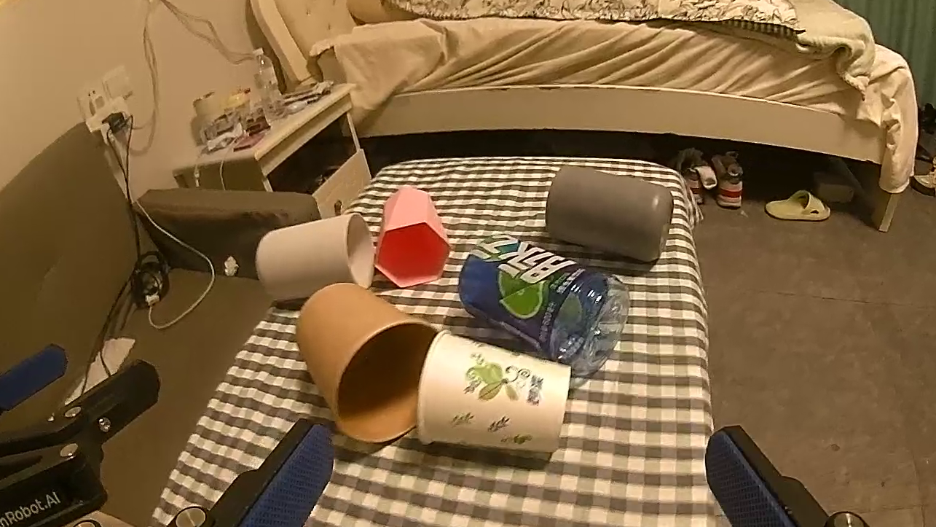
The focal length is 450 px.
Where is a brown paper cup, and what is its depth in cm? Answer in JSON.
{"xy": [374, 396], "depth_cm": 30.4}
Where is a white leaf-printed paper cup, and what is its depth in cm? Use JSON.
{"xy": [483, 396], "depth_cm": 24.0}
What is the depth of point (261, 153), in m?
0.89
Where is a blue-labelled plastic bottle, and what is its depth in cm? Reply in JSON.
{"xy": [556, 303], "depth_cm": 27.7}
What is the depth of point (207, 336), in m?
0.67
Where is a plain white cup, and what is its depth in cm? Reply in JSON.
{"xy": [304, 257], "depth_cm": 35.9}
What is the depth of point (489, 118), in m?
1.27
